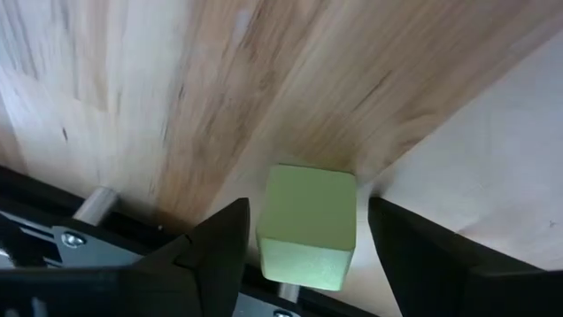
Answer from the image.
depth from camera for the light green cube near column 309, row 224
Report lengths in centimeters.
8.6 centimeters.
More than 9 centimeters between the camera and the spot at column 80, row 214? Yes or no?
Yes.
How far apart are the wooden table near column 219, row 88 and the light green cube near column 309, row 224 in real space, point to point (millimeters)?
49 millimeters.
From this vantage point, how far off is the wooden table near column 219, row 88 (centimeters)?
8.7 centimeters.
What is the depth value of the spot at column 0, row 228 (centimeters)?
15.1 centimeters.
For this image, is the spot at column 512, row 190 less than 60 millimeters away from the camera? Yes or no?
No.
